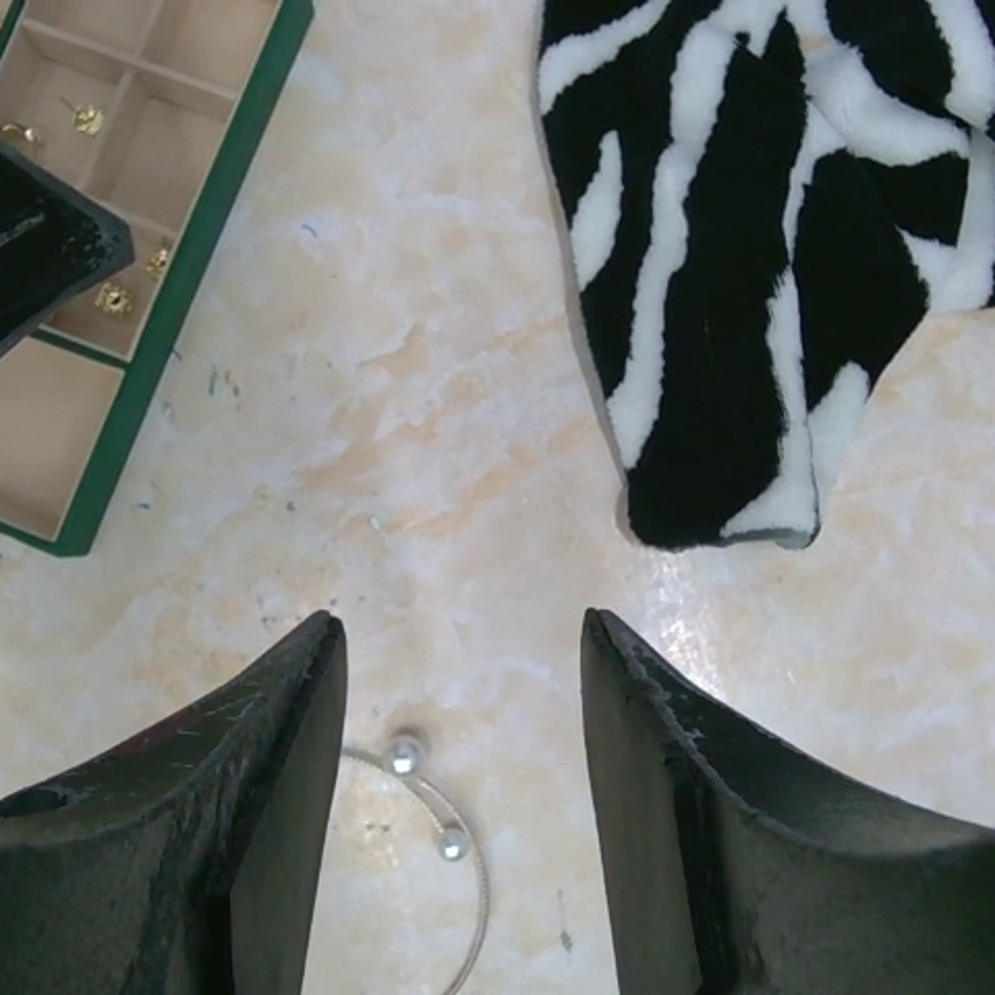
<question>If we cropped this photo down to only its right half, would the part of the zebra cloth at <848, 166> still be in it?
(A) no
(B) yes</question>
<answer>B</answer>
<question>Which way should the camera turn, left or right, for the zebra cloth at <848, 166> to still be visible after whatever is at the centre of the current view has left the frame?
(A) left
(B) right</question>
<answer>B</answer>
